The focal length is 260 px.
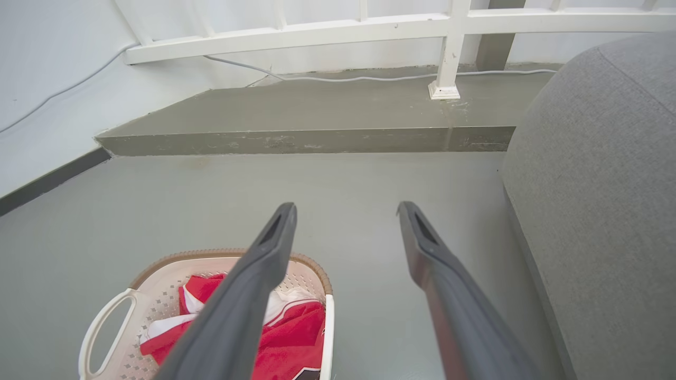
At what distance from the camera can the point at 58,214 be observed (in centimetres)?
66.2

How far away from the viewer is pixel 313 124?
65.2 centimetres

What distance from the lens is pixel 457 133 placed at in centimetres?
59.1

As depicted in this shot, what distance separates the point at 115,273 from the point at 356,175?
1.826 ft

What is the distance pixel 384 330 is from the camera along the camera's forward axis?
39.0 centimetres

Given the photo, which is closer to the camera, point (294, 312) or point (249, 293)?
point (249, 293)

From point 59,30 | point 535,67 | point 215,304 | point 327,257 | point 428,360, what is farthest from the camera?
point 535,67

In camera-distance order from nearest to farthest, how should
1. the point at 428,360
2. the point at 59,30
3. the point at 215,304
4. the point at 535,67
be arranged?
the point at 215,304 < the point at 428,360 < the point at 59,30 < the point at 535,67

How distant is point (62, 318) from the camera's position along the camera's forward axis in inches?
18.40

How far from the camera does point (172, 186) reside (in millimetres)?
677

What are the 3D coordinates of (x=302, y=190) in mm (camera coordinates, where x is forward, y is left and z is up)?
(605, 80, -5)

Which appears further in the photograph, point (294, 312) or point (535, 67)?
point (535, 67)

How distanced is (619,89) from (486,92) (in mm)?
469

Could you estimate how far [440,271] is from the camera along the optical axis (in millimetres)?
74

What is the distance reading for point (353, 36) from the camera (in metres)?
0.58

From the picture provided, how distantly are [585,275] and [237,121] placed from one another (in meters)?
0.75

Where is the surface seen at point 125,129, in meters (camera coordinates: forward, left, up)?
(0.767, 0.643, 0.180)

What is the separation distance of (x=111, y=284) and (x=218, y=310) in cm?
63.8

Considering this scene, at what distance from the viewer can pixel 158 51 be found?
2.203 ft

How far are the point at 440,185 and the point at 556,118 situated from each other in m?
0.28

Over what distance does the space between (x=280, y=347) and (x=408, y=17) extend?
670 millimetres

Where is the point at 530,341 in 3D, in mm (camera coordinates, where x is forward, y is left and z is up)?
(351, -273, -217)
